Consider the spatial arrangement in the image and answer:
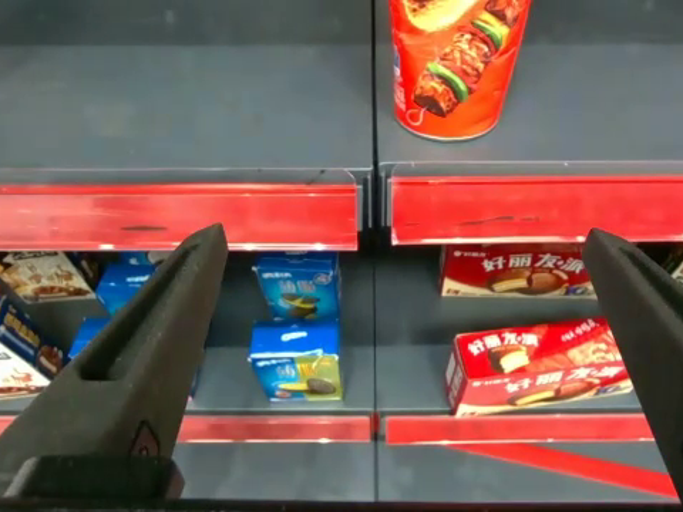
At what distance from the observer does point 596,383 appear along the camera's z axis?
1.728 ft

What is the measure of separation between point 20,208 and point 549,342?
499 millimetres

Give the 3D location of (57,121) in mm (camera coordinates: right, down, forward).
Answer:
(-188, -90, 321)

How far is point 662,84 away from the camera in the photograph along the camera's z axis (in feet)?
1.035

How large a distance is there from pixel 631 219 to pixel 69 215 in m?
0.352

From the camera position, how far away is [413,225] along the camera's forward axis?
0.983ft

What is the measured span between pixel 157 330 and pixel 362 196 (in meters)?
0.214

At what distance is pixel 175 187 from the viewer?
0.285 m

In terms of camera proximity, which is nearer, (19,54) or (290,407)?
(19,54)

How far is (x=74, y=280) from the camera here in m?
0.664

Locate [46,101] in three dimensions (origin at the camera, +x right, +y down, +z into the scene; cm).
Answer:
(-20.4, -10.7, 33.5)

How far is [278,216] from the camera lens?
0.956 ft

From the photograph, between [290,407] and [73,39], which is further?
[290,407]

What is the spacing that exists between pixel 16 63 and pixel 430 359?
52.2 centimetres

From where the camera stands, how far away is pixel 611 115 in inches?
11.89

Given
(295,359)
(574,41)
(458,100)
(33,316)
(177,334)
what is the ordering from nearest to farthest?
(177,334)
(458,100)
(574,41)
(295,359)
(33,316)

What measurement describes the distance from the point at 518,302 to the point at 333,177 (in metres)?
0.452

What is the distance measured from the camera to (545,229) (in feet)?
0.967

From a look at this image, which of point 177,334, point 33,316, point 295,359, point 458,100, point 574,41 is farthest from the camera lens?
point 33,316

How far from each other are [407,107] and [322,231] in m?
0.096

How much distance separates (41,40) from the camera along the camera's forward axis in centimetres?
38.2

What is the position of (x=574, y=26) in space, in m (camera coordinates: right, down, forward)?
(0.193, -0.191, 0.368)

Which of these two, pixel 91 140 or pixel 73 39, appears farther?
pixel 73 39
